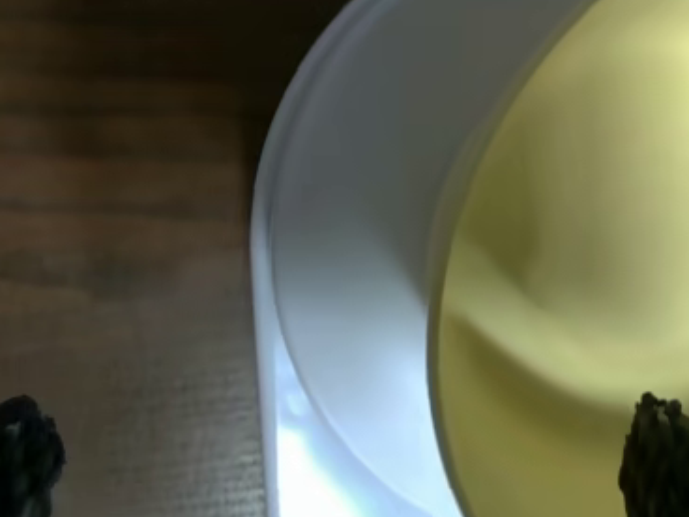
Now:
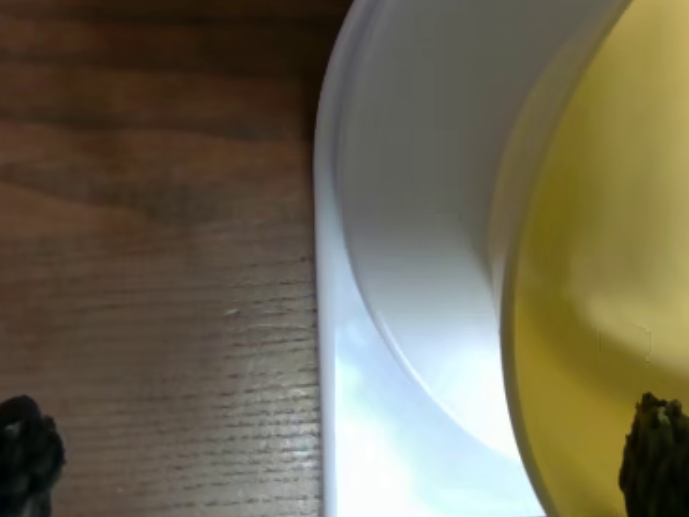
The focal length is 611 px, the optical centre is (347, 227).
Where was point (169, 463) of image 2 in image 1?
out of view
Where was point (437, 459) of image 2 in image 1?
out of view
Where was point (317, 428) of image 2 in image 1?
[263, 492]
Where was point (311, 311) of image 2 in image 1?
[254, 380]
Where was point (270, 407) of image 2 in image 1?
[218, 475]
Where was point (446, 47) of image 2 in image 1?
[363, 139]
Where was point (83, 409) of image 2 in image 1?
hidden
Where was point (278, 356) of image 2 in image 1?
[224, 426]
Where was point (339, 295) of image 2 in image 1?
[278, 363]
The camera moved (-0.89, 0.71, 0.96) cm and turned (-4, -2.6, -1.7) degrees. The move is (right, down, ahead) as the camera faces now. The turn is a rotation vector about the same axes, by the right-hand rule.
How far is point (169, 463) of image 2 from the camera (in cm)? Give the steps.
Same point in image 1: out of view, so can't triangulate
Estimated depth: about 16.4 cm
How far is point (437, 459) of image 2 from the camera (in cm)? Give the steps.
Same point in image 1: out of view, so can't triangulate
Estimated depth: about 14.4 cm
